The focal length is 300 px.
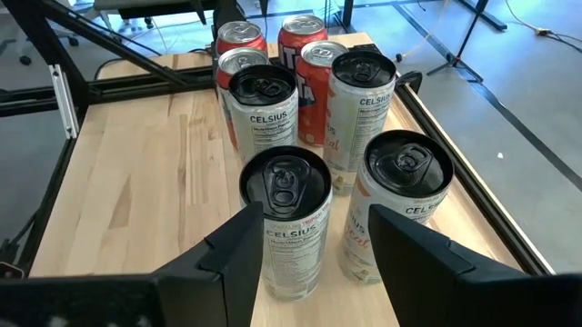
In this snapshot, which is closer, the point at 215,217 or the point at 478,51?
the point at 215,217

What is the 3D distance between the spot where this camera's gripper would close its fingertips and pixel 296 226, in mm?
58

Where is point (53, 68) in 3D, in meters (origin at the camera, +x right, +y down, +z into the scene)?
(-0.509, -0.198, 0.607)

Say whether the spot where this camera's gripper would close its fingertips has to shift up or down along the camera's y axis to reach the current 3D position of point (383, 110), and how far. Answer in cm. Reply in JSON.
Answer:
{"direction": "up", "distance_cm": 6.4}

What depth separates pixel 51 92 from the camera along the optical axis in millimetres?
692

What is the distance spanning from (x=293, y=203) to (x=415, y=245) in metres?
0.098

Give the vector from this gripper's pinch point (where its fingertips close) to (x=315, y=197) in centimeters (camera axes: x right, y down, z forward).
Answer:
(0.0, 0.1, 5.9)

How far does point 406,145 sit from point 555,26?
141.75 inches

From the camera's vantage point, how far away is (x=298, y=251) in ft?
0.608

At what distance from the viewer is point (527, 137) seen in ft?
5.900

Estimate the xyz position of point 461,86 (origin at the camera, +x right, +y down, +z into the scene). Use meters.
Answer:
(1.204, -0.560, 2.137)

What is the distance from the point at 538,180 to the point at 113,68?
2.017m

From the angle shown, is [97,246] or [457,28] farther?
[457,28]

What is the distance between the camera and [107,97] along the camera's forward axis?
27.27 inches

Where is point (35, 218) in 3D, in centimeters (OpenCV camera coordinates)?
(-45.4, 9.6, 50.4)

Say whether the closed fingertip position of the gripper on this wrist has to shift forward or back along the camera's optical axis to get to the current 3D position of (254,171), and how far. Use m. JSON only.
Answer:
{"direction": "forward", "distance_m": 0.071}

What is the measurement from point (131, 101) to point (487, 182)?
5.589ft

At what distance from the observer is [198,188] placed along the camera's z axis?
0.535 meters

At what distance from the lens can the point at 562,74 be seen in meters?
2.237

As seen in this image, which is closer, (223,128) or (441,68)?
(223,128)

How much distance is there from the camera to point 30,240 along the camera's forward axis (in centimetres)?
46.8

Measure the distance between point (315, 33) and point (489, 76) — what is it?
2.407 m

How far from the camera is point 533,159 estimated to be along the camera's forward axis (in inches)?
66.38

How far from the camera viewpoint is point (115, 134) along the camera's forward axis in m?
0.626

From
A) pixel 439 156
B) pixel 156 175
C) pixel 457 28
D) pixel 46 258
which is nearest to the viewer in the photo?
pixel 439 156

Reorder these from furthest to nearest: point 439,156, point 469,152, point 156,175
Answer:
point 469,152 > point 156,175 > point 439,156

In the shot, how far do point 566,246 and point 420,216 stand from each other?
1.695 m
